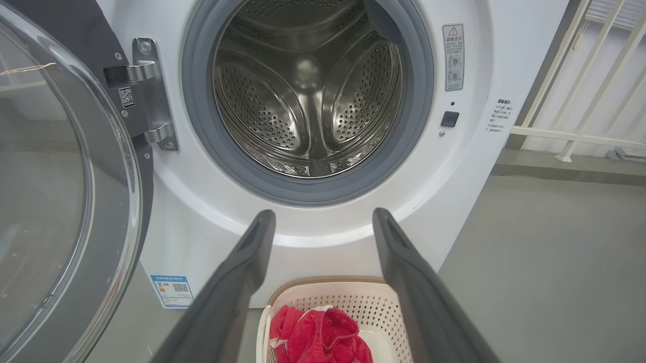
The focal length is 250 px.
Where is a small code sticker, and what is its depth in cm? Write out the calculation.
Position in the image: (171, 285)
Endpoints: (157, 291), (191, 292)
Size in pixels = √((191 − 157)² + (292 − 291)²) = 34 px
Actual size ≈ 6.9 cm
Depth = focal length × actual size / size in pixels = 250 × 6.9 / 34 = 50.7 cm
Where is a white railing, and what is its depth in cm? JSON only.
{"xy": [566, 129], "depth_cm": 131.3}
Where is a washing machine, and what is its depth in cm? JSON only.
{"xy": [203, 112], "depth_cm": 33.0}
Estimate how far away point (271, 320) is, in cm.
47.0
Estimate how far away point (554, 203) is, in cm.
120.4
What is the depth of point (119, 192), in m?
0.240
